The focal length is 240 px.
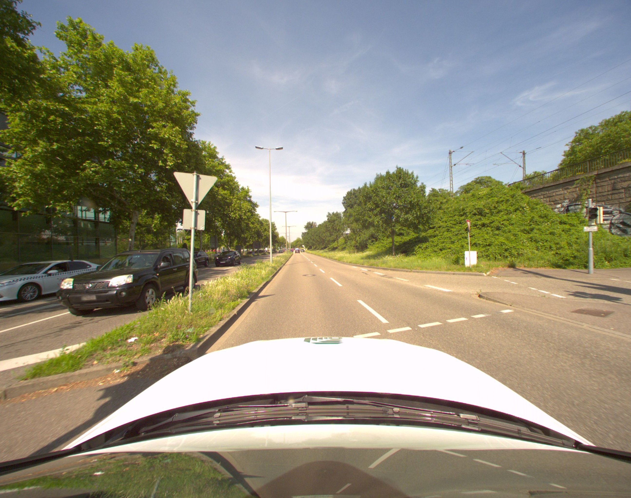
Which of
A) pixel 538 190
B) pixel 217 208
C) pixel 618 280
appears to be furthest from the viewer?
pixel 217 208

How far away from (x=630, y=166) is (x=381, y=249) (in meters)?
20.3

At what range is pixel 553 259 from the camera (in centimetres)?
1365

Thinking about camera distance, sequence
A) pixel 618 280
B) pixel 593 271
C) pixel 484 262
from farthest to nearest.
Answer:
pixel 484 262, pixel 593 271, pixel 618 280

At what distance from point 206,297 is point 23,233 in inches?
1060

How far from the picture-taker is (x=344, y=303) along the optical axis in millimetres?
6256

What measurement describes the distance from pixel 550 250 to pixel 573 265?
2.41 metres

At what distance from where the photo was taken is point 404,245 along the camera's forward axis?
26.5 metres

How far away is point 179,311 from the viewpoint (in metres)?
4.29

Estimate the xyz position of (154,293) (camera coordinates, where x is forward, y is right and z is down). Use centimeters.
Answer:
(650, -457, 126)

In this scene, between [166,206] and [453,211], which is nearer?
[166,206]

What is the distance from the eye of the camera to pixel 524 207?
1963 cm

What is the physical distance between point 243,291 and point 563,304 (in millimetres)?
8314

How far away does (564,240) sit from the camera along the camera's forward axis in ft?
48.8

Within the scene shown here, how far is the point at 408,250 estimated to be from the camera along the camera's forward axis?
22768 millimetres

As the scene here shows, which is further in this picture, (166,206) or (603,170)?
(166,206)

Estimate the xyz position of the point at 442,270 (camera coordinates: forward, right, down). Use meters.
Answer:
(13.78, 7.15, 1.31)

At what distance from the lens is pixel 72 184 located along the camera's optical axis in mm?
14572

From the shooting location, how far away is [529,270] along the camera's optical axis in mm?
12543

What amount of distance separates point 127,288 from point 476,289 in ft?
33.6

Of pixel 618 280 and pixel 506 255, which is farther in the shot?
pixel 506 255

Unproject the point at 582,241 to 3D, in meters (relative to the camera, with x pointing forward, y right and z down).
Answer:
(13.64, 15.15, -0.36)

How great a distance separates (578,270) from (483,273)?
179 inches
